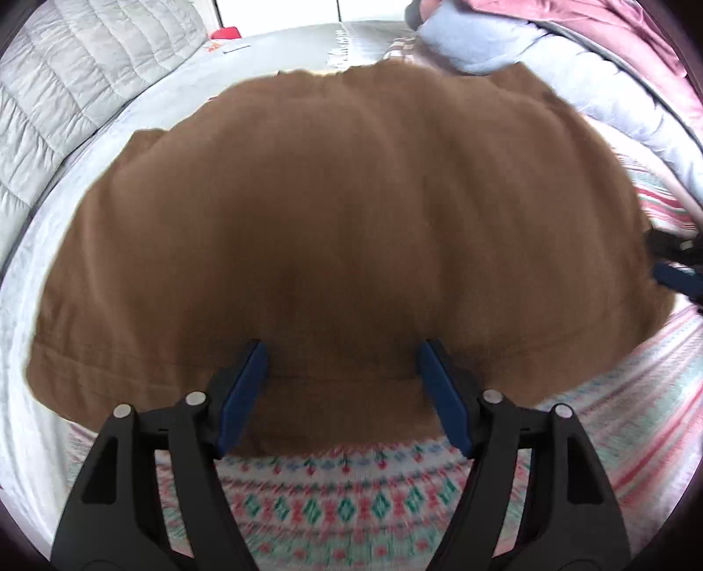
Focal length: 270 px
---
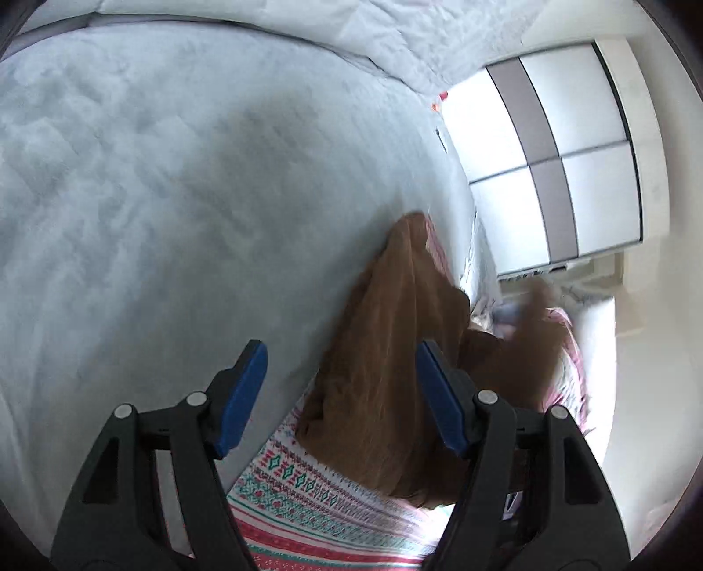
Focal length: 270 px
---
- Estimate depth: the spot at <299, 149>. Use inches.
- 10.2 inches
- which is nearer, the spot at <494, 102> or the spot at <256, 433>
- the spot at <256, 433>
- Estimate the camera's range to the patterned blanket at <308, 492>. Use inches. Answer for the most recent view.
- 6.9 inches
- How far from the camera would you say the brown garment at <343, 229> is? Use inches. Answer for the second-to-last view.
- 5.5 inches
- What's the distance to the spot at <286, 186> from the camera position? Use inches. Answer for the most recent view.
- 9.5 inches
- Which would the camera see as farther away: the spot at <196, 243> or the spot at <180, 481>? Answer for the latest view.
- the spot at <196, 243>
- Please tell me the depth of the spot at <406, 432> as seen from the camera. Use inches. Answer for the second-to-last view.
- 4.5 inches
